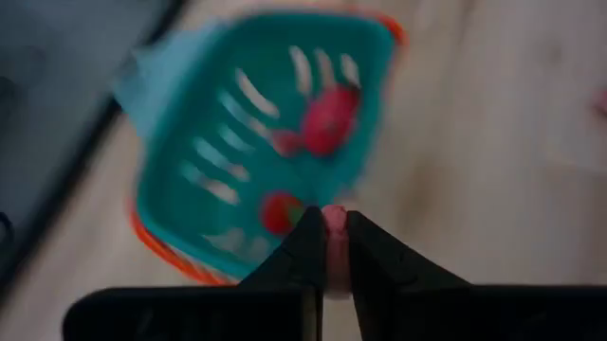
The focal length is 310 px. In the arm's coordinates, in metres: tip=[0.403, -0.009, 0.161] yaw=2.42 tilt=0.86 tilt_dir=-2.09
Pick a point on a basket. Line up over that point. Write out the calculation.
Basket: at (241, 85)
Spot straight below the gripper: (366, 286)
Error right in the image ≈ -0.103 m
Error up in the image ≈ 0.188 m
Image right, in the arm's axes = (cos(yaw), sin(yaw)) = (cos(2.42), sin(2.42)) = (-0.751, 0.661)
Image up, in the arm's axes = (-sin(yaw), cos(yaw)) = (-0.661, -0.751)
Move = error right * image right + error up * image up = -0.103 * (-0.751, 0.661) + 0.188 * (-0.661, -0.751) = (-0.047, -0.209) m
New position = tip + move = (0.403, -0.009) + (-0.047, -0.209) = (0.356, -0.218) m
Length of the move = sqrt((-0.047)^2 + (-0.209)^2) = 0.214 m
Lined up before the move (within 0.02 m)? 0.214 >= 0.02, so no
